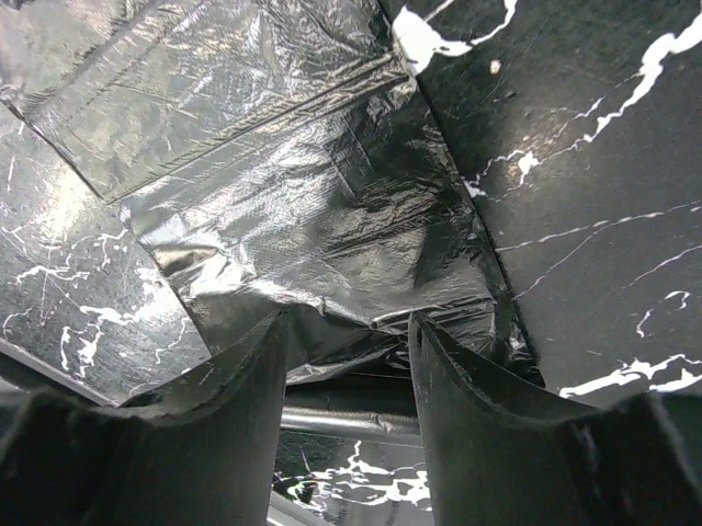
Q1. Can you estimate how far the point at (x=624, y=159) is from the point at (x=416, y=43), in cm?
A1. 6.4 centimetres

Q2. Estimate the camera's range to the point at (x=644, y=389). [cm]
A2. 16.9 centimetres

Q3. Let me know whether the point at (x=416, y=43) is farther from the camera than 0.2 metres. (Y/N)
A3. N

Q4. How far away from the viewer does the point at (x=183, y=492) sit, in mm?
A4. 61 millimetres

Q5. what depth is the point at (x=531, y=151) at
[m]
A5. 0.119 metres

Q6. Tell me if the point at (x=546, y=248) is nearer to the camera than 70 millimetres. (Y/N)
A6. N

